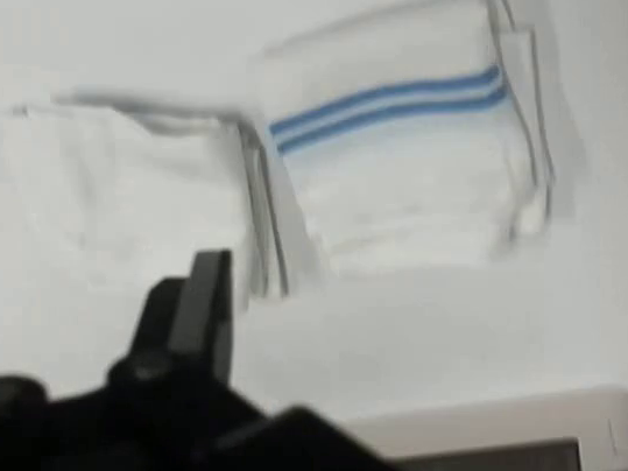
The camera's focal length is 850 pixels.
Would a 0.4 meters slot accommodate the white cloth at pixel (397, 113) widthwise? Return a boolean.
true
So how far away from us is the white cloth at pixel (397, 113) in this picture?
0.528 meters
